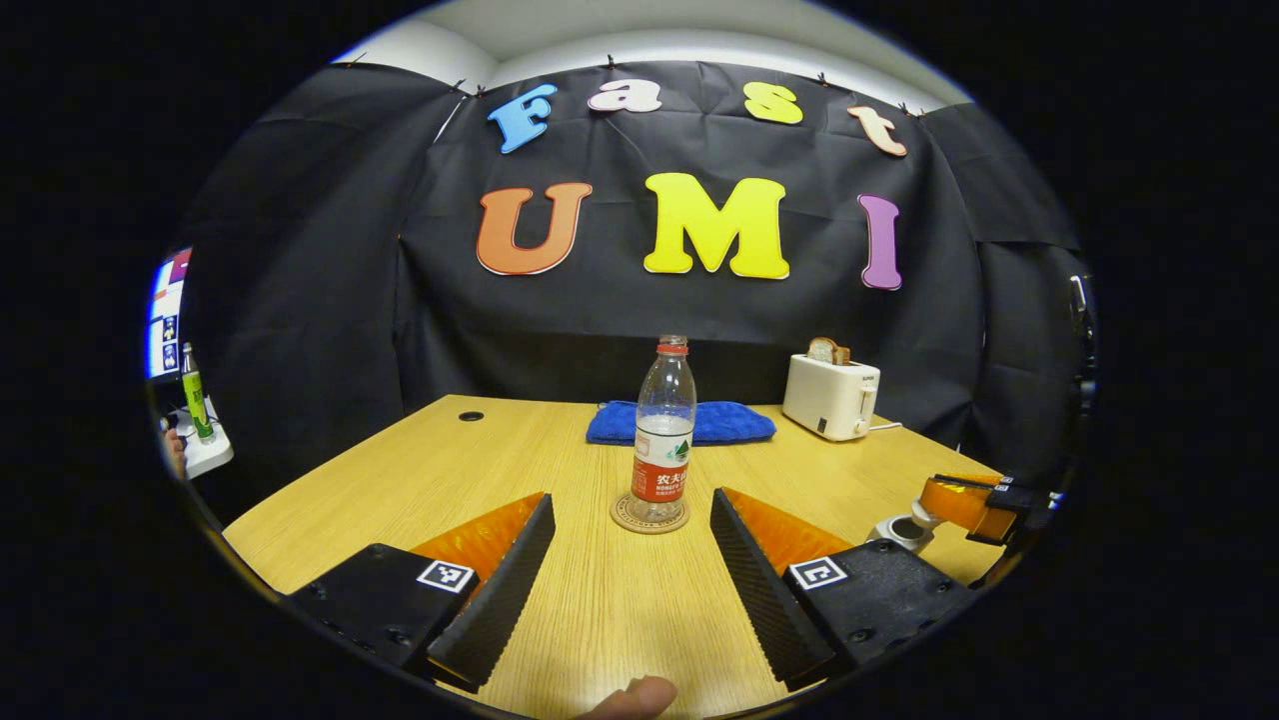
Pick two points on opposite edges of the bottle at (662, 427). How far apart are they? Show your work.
Physical span ~ 5.4 cm
Endpoints: (635, 425), (692, 431)
Span in the image = sqrt((692 - 635)**2 + (431 - 425)**2) = 57 px
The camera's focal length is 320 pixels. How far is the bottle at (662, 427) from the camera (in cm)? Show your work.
Depth = focal length * physical span / span in the image = 320 * 5.4 / 57 = 30.3 cm
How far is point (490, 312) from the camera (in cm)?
70.0
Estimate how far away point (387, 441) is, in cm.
40.6
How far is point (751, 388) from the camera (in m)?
0.72
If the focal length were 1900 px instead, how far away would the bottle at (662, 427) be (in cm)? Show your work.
Depth = focal length * physical span / span in the image = 1900 * 5.4 / 57 = 180.0 cm
